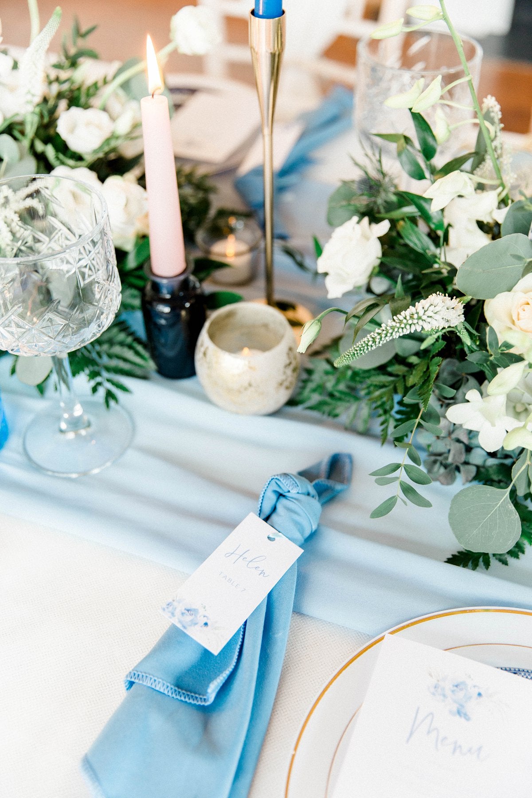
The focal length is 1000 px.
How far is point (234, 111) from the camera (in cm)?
99.5
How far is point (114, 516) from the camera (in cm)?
65.3
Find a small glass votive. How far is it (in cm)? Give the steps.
Location: (247, 358)
Edges: (238, 303), (257, 415)
Size in the image = √((257 - 238)² + (415 - 303)²) = 114 px
Real size ≈ 8.0 cm
Depth = focal length × real size / size in the image = 1000 × 8.0 / 114 = 70.2 cm
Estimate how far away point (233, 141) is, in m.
0.96
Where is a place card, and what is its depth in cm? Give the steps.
Location: (232, 582)
Edges: (186, 632), (277, 531)
Size in the image = √((277 - 186)² + (632 - 531)²) = 136 px
Real size ≈ 8.0 cm
Depth = focal length × real size / size in the image = 1000 × 8.0 / 136 = 58.8 cm
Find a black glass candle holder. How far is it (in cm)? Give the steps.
Location: (173, 322)
Edges: (172, 277), (174, 379)
Size in the image = √((174 - 172)² + (379 - 277)²) = 102 px
Real size ≈ 7.3 cm
Depth = focal length × real size / size in the image = 1000 × 7.3 / 102 = 71.6 cm
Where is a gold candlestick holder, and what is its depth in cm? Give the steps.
Location: (266, 102)
Edges: (262, 18), (295, 332)
Size in the image = √((295 - 262)² + (332 - 18)²) = 316 px
Real size ≈ 20.8 cm
Depth = focal length × real size / size in the image = 1000 × 20.8 / 316 = 65.8 cm
